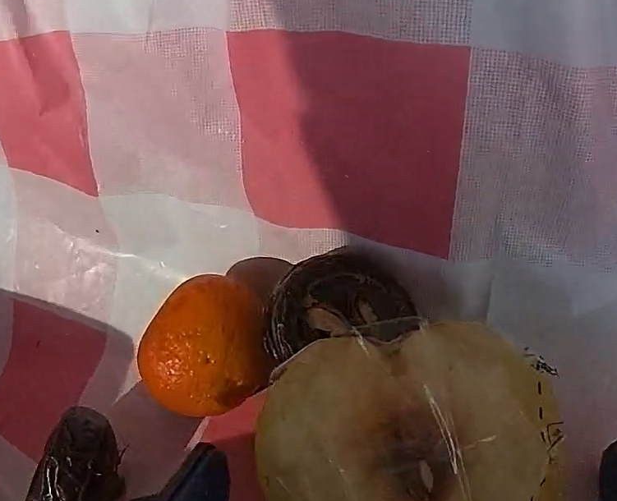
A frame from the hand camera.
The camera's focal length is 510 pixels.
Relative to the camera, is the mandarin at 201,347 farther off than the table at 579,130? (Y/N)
Y.
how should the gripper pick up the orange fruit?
gently, without squeezing hard
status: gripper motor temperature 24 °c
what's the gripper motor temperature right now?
the gripper motor is at 24 °c.
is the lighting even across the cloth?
no, patchy with shadows
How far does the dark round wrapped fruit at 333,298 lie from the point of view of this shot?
4.8 in.
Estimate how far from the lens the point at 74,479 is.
4.5 in.
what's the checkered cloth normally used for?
covering a table
